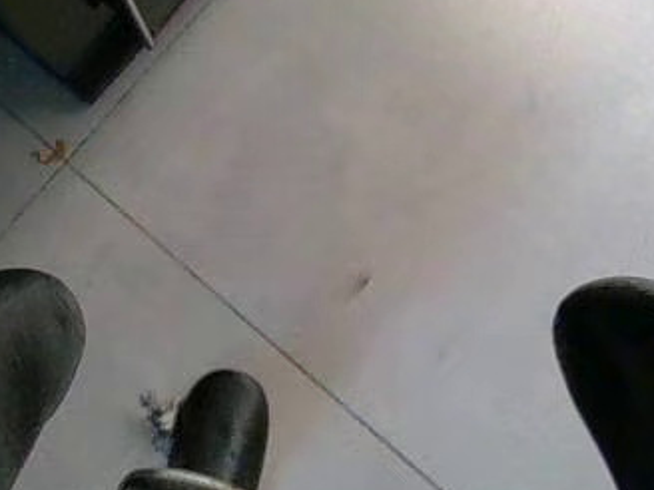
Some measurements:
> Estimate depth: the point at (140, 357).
approximately 25.3 inches
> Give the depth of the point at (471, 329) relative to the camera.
approximately 25.5 inches
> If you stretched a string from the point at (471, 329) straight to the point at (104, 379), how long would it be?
approximately 11.6 inches
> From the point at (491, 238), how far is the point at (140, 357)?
approximately 11.6 inches
